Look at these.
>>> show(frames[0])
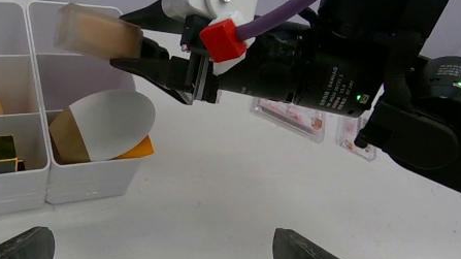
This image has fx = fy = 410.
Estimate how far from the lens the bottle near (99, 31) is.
roughly 330 millimeters

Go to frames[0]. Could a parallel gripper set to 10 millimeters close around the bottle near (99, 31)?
no

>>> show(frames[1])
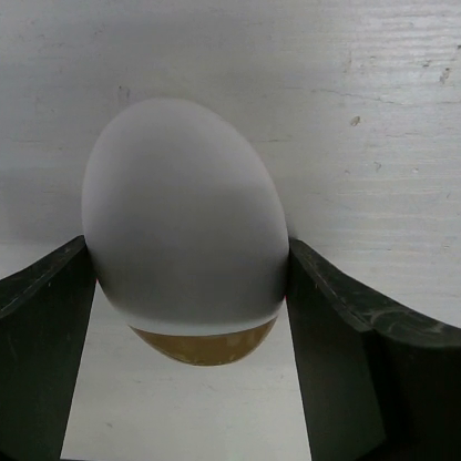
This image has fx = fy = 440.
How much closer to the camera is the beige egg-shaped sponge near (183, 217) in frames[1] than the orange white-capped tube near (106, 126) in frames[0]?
243 millimeters

